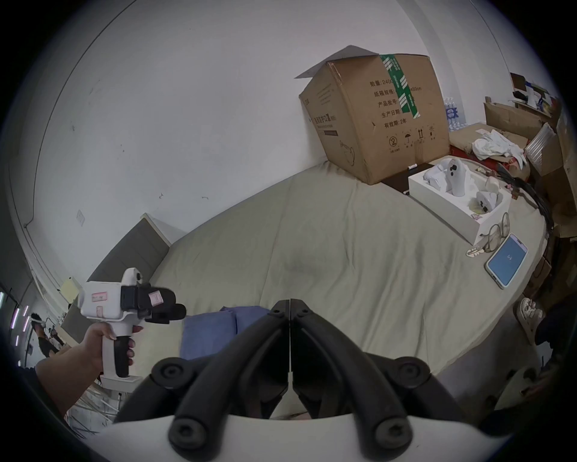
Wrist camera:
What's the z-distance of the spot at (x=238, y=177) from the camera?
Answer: 1.129m
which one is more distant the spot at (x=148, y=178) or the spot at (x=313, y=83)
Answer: the spot at (x=148, y=178)
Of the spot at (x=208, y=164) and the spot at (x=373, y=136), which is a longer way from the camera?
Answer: the spot at (x=208, y=164)
